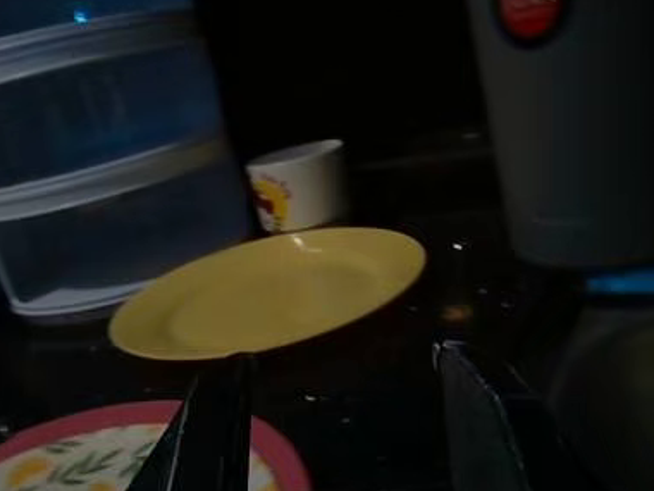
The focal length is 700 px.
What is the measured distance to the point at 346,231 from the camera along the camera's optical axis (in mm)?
537

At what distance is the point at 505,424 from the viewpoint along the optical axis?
0.271 feet

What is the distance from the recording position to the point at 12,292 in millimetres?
573

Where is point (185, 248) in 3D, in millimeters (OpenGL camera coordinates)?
(-118, -3, -573)

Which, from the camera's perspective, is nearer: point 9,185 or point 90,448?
point 90,448

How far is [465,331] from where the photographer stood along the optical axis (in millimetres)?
378

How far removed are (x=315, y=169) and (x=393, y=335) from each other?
20.2cm

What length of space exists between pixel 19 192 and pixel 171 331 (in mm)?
178

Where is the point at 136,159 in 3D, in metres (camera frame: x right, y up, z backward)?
(-0.145, 0.066, -0.524)

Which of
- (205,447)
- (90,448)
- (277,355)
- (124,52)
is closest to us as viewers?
(205,447)

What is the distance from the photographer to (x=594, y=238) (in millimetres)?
413

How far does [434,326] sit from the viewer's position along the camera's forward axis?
1.283ft

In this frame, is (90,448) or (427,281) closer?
(90,448)

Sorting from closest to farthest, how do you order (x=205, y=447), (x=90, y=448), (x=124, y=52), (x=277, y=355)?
(x=205, y=447) < (x=90, y=448) < (x=277, y=355) < (x=124, y=52)

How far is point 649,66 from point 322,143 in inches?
10.95

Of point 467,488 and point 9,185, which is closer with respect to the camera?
point 467,488

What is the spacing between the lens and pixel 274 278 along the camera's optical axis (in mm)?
527

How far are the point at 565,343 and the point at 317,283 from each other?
0.179 meters

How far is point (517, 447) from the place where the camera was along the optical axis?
0.079 m

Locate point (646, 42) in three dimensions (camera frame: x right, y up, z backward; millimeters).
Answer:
(167, 106, -375)

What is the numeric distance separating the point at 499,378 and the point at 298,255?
0.452 m

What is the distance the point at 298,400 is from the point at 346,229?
21.8 cm

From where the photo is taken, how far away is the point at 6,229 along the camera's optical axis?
0.556 meters
